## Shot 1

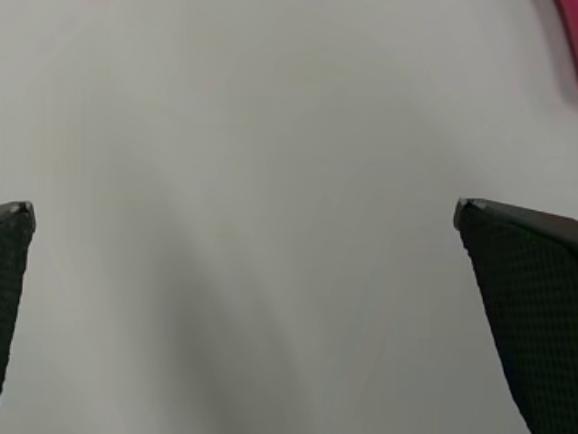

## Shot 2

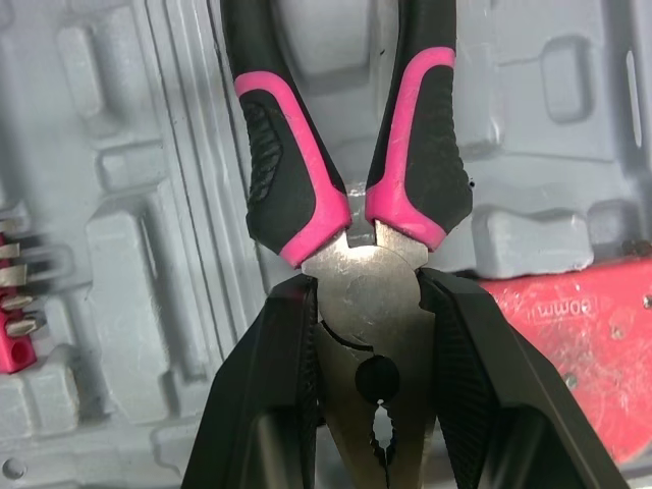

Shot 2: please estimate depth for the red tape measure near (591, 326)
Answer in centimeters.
11.1
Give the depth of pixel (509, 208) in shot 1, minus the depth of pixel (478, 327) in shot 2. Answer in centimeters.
3.3
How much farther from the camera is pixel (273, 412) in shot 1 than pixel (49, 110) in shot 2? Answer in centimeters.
4.4
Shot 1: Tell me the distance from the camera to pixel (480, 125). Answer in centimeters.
18.2
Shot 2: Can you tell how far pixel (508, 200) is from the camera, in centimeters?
11.4
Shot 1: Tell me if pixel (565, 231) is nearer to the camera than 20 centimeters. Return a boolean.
True
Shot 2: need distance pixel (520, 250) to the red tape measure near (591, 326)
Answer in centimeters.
2.9
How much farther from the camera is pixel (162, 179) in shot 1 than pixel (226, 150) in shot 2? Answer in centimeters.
6.2
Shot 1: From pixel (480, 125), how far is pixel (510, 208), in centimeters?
8.8
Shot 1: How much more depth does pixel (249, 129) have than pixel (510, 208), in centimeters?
7.8
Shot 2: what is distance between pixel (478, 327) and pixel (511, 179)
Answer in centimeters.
6.2
